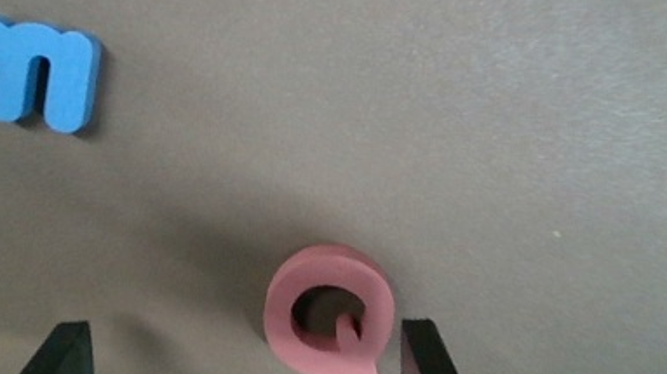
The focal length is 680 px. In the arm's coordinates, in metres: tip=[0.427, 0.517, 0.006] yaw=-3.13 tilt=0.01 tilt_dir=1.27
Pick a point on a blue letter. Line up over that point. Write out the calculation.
Blue letter: pixel (18, 46)
Going straight down, the gripper lands at: (249, 323)
Error right in the picture ≈ -0.052 m
Error up in the picture ≈ 0.073 m
Picture right, in the arm's axes = (cos(yaw), sin(yaw)) = (cos(-3.13), sin(-3.13)) = (-1.000, -0.012)
Picture up, in the arm's axes = (-sin(yaw), cos(yaw)) = (0.012, -1.000)
Move = error right × picture right + error up × picture up = -0.052 × (-1.000, -0.012) + 0.073 × (0.012, -1.000) = (0.053, -0.072) m
New position = tip + move = (0.427, 0.517) + (0.053, -0.072) = (0.480, 0.445) m
Length of the move = √(0.053² + (-0.072)²) = 0.089 m
Lined up already (within 0.02 m)? 0.089 ≥ 0.02, so no
